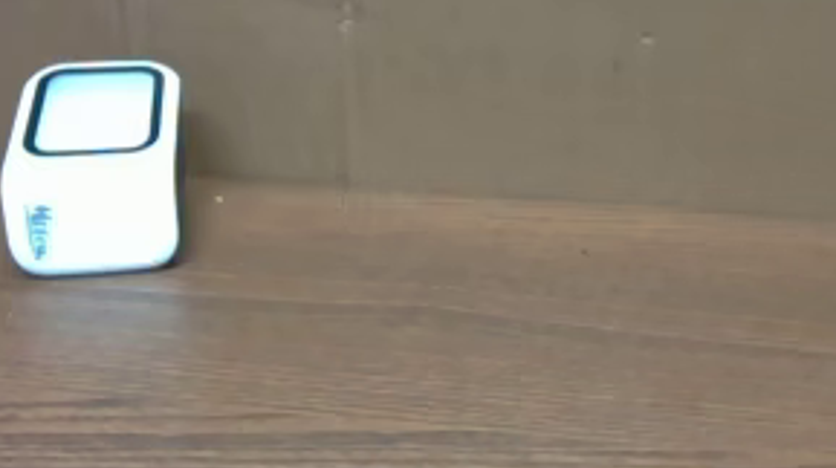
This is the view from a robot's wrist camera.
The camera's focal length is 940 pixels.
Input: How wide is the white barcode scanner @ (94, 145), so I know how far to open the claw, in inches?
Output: 3.5 inches
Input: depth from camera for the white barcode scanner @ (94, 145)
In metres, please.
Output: 0.519 metres
